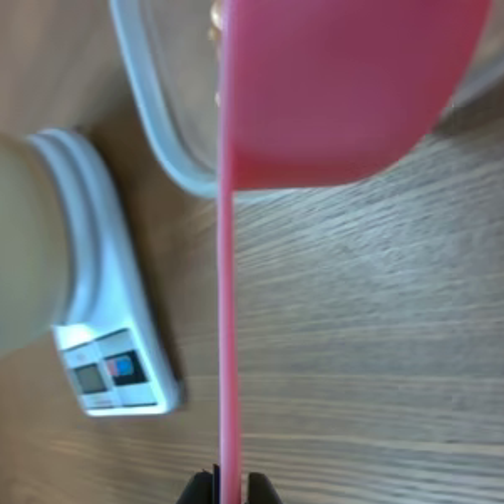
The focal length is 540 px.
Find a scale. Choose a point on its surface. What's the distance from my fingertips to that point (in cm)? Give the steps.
Where the fingertips would meet: pixel (231, 500), depth ≈ 9.5 cm
Scale: pixel (109, 344), depth ≈ 38.5 cm
Ahead = object depth - fingertip depth = 38.5 - 9.5 = 29.0 cm
Right of the fingertips ≈ -8.7 cm
Down from the fingertips ≈ -0.4 cm
Distance = √(ahead² + right² + down²) = √(29.0² + (-8.7)² + (-0.4)²) = 30.3 cm
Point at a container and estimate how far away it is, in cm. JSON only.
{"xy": [161, 25], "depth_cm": 18.9}
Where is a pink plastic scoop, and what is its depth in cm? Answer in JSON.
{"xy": [344, 67], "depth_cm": 10.2}
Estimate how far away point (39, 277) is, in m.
0.33
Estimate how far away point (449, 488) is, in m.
0.21
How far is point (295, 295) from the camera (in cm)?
25.5
